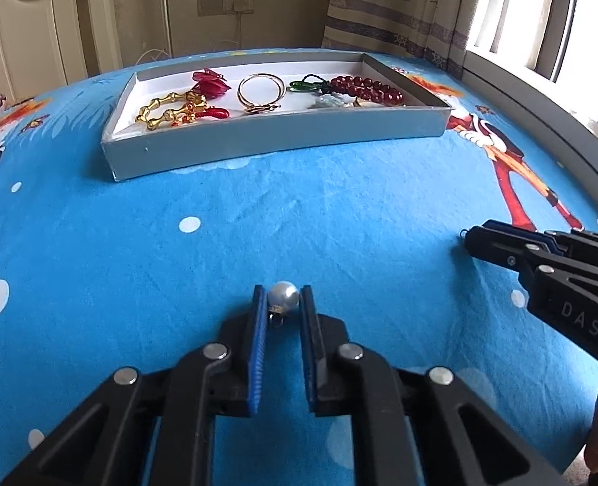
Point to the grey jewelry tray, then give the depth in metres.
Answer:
(275, 139), 0.195 metres

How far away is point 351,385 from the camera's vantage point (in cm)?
7.1

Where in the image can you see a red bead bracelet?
[363, 88]

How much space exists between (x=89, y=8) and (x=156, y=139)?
82.7cm

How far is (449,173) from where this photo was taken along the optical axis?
21.2cm

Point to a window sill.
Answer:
[571,116]

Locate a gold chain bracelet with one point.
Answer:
(170,111)

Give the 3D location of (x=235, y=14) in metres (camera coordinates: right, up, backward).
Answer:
(-0.187, 0.698, -0.683)

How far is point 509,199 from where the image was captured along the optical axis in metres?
0.201

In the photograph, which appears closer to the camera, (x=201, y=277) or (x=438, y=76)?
(x=201, y=277)

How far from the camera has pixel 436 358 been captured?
11.9 cm

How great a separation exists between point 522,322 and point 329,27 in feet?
2.497

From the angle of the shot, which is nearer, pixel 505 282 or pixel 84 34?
pixel 505 282

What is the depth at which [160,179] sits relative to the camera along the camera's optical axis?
0.587 ft

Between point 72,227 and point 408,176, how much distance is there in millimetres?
235

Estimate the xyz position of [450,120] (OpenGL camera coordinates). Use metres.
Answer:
(0.174, 0.135, -0.281)

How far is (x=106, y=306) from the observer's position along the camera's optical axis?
0.393ft

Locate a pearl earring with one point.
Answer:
(283, 297)

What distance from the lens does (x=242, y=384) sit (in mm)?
71

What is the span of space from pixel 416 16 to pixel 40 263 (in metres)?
0.739

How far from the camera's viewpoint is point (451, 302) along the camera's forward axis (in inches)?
5.43

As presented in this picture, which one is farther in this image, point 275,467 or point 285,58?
point 285,58
